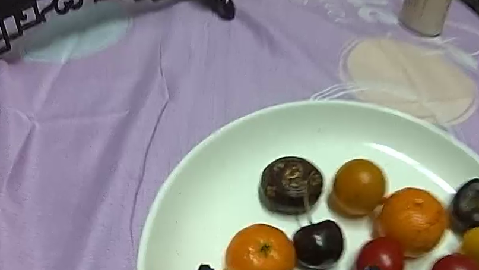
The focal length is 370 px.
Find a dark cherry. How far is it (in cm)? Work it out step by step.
Position in the image: (318, 243)
Opposite edges: (314, 224), (325, 269)
Apparent span = √((325 − 314)² + (269 − 224)²) = 46 px
Physical span ≈ 2.7 cm
Distance = focal length × physical span ÷ apparent span = 370 × 2.7 ÷ 46 = 21.7 cm
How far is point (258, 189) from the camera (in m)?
0.24
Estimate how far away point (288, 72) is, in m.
0.35
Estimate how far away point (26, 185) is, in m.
0.23
